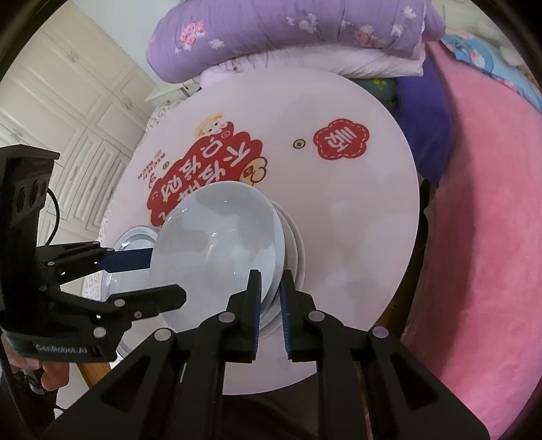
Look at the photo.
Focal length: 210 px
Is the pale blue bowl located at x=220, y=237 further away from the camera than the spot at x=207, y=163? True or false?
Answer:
false
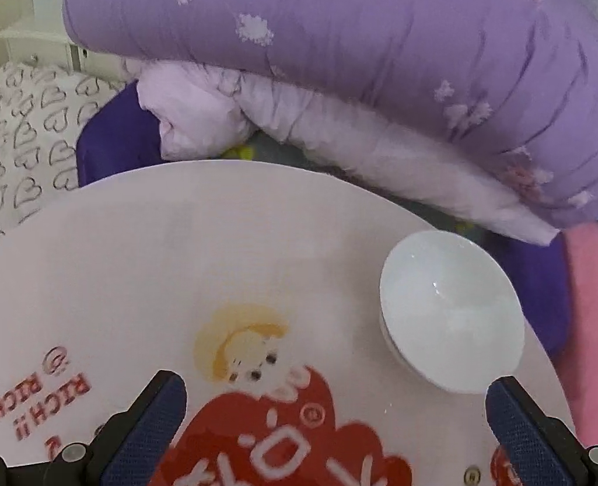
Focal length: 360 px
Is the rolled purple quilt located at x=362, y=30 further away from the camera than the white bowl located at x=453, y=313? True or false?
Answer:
true
